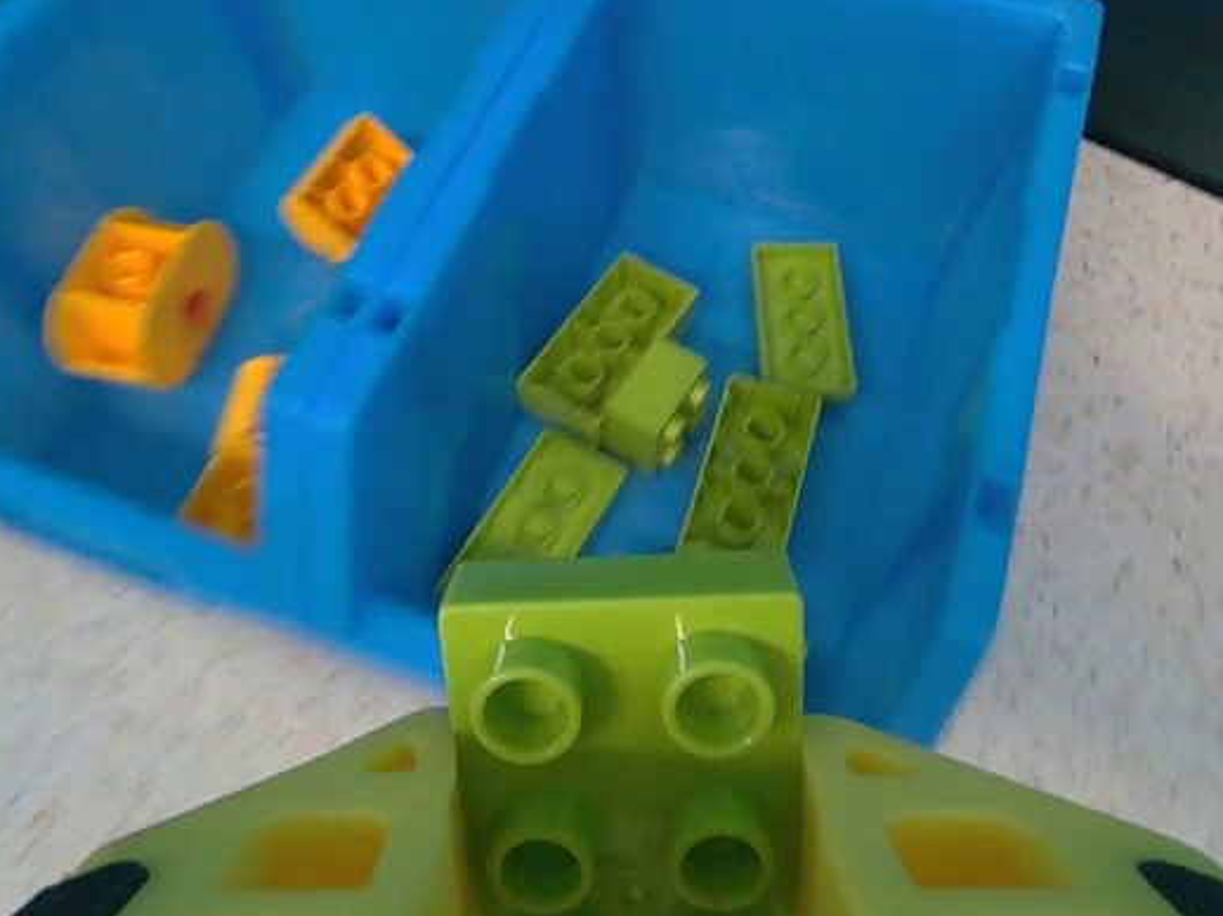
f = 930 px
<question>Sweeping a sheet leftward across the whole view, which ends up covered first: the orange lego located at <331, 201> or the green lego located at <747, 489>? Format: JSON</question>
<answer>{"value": "the green lego"}</answer>
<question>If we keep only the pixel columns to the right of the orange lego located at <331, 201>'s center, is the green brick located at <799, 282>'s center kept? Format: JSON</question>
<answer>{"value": "yes"}</answer>
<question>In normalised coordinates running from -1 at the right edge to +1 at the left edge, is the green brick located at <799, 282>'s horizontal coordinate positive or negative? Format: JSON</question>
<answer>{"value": "negative"}</answer>
